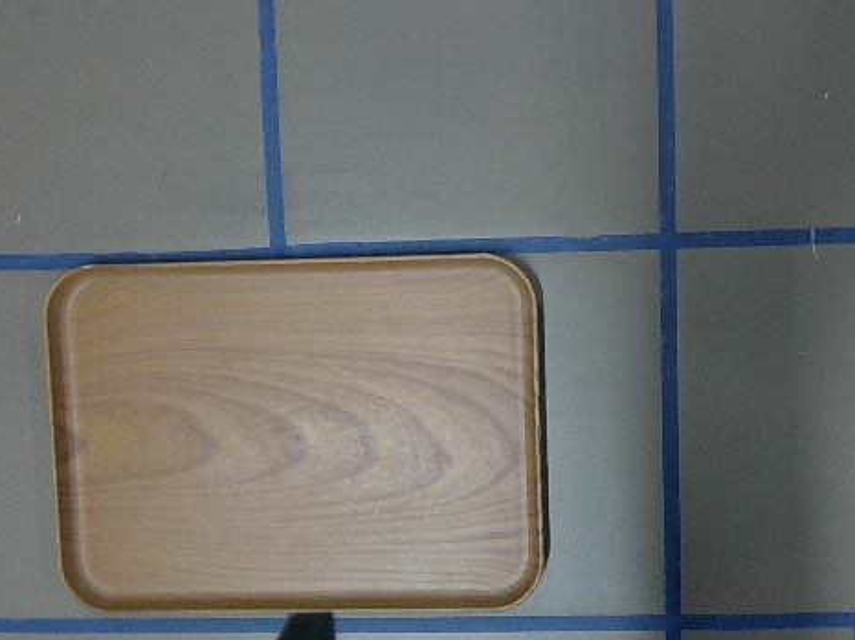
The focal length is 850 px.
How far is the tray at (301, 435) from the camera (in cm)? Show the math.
Actual size ≈ 31.3 cm
Edge pixels: (53, 446), (539, 431)
Size in pixels = √((539 - 53)² + (446 - 431)²) = 486 px
Depth = focal length × actual size / size in pixels = 850 × 31.3 / 486 = 54.7 cm
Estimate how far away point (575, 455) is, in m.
0.532
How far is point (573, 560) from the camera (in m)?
0.536
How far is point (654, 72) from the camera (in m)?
0.514
